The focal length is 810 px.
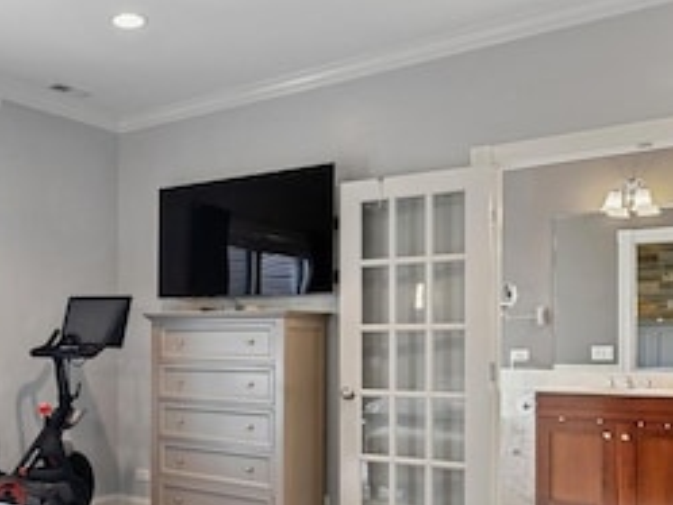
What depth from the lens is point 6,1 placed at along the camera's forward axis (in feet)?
11.5

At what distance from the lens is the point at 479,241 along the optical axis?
167 inches

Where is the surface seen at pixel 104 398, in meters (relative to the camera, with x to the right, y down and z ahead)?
(-1.55, 0.97, 5.15)

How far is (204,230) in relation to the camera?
4.99 m

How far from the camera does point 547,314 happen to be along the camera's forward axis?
609 centimetres

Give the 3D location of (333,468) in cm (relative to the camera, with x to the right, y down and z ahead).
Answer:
(-3, 123, 458)

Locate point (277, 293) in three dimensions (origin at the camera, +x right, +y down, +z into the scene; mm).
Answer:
(-366, 245, 4794)

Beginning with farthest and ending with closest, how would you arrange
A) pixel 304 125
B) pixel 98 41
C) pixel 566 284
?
1. pixel 566 284
2. pixel 304 125
3. pixel 98 41

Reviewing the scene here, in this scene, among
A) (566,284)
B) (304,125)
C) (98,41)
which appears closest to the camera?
(98,41)

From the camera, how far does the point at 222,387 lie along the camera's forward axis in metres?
4.45

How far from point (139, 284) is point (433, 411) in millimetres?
2145

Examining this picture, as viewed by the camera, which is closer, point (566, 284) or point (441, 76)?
point (441, 76)

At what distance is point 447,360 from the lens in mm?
4317

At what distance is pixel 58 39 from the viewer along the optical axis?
3.98 m

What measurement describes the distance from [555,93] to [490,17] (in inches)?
18.3

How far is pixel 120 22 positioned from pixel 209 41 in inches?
20.4

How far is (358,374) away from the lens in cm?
448

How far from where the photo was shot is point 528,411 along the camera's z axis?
5.73 meters

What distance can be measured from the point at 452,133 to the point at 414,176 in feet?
0.92

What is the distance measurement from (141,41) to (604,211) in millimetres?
3381

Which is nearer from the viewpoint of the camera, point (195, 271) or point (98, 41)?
point (98, 41)

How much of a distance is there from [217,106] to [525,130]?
1861 mm
